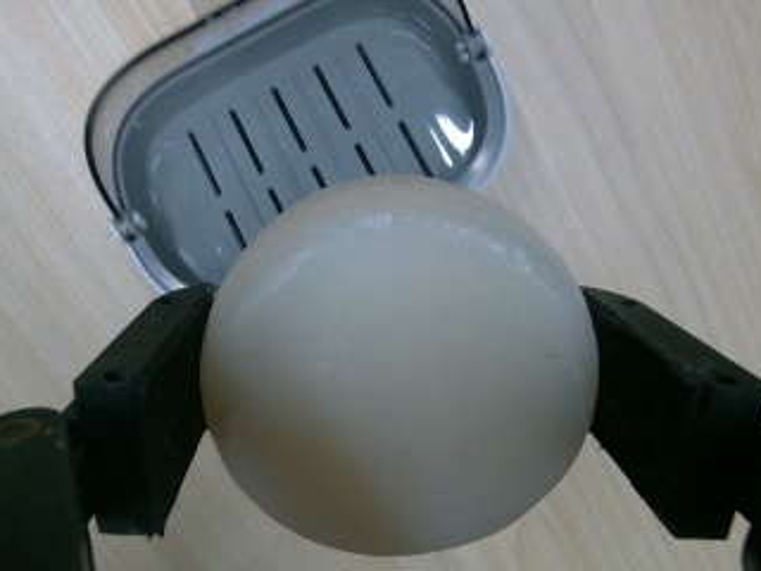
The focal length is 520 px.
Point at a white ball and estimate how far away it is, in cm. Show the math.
Pixel: (398, 353)
Edge pixels: (203, 365), (595, 365)
Span in the image = 595 - 203 = 392 px
Physical span: about 6.4 cm
Depth = focal length * physical span / span in the image = 520 * 6.4 / 392 = 8.5 cm
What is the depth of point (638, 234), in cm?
22.8
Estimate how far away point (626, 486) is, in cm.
25.7
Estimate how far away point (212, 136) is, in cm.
19.5
